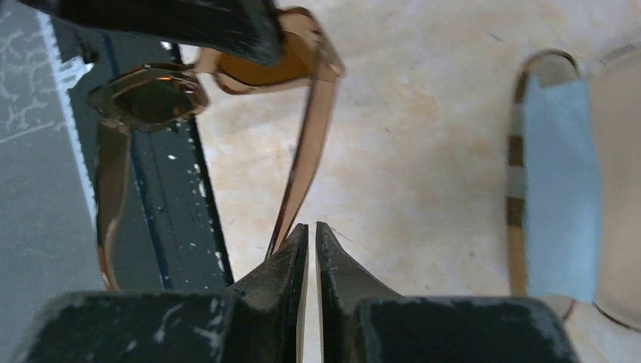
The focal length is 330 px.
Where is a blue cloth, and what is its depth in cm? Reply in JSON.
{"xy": [562, 226], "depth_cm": 18.3}
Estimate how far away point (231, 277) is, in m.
0.282
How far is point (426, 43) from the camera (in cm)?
22.0
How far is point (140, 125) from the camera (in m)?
0.193
